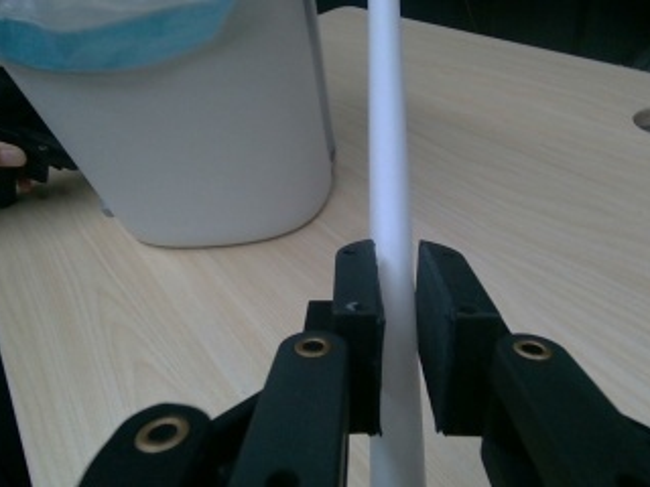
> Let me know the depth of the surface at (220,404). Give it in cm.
24.8 cm from the camera.
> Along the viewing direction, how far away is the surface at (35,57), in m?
It's about 0.236 m away.
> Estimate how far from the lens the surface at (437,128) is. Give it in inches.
It's roughly 16.3 in from the lens.
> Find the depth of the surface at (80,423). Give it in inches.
Its depth is about 10.1 in.
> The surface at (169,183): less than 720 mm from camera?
Yes
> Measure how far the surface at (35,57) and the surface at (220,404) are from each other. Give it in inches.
About 8.2 in.
